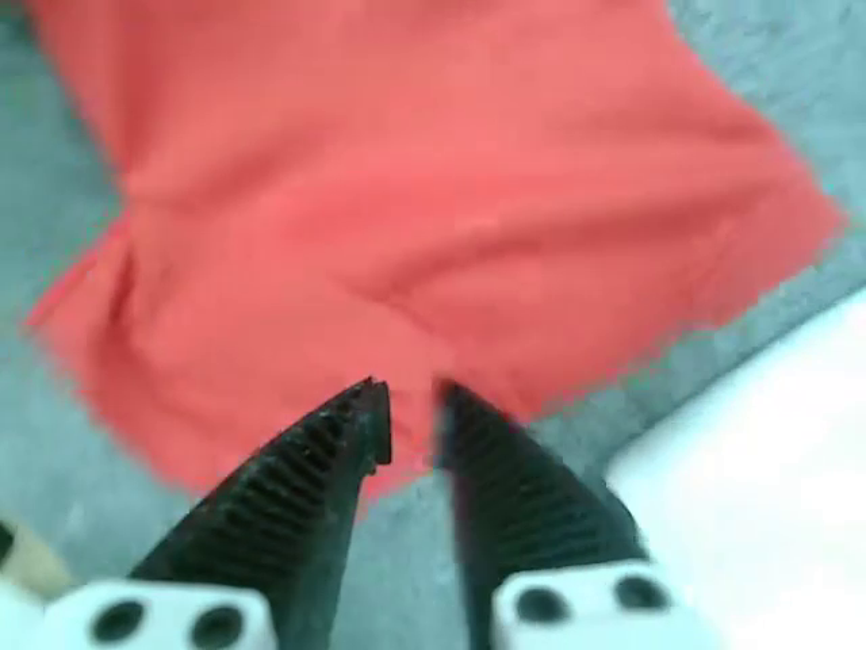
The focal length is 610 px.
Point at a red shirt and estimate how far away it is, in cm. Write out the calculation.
Location: (407, 190)
Endpoints: (94, 248), (822, 248)
Span in pixels = 822 - 94 = 728 px
Actual span: about 24.5 cm
Distance = focal length * actual span / span in pixels = 610 * 24.5 / 728 = 20.5 cm
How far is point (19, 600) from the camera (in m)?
0.200
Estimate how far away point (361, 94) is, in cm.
18.1
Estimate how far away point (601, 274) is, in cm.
21.0
